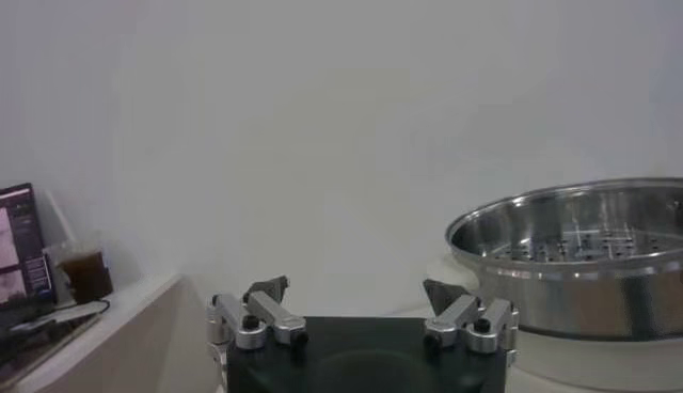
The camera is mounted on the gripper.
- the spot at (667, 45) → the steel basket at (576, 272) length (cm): 59.7
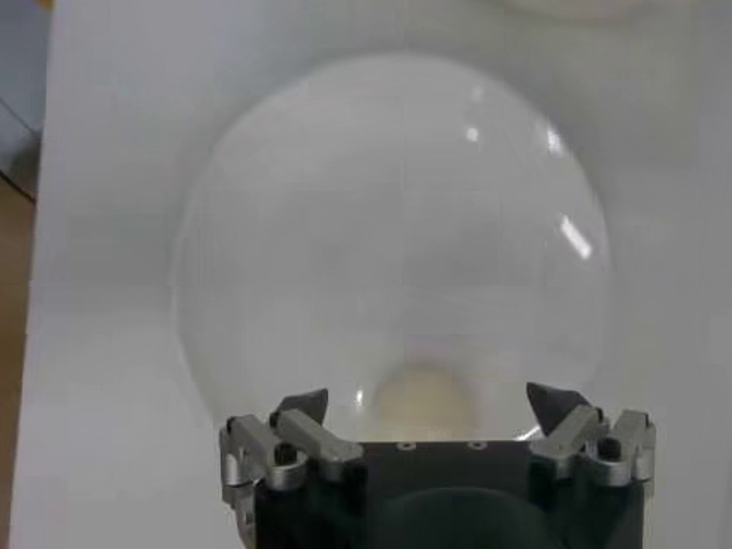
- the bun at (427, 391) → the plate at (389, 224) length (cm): 12.8
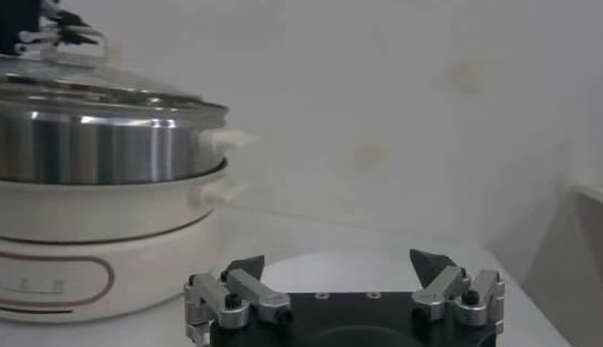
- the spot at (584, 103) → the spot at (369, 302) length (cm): 70.4
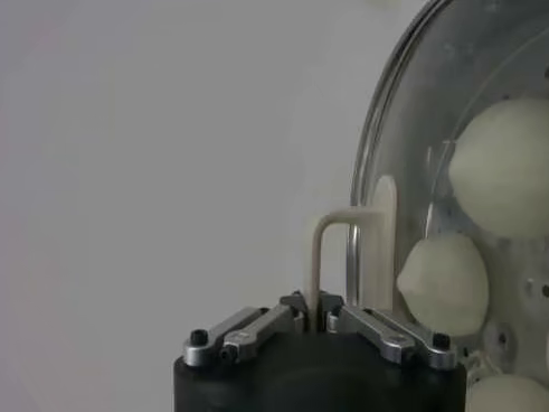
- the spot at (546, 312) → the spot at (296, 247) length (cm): 29.0
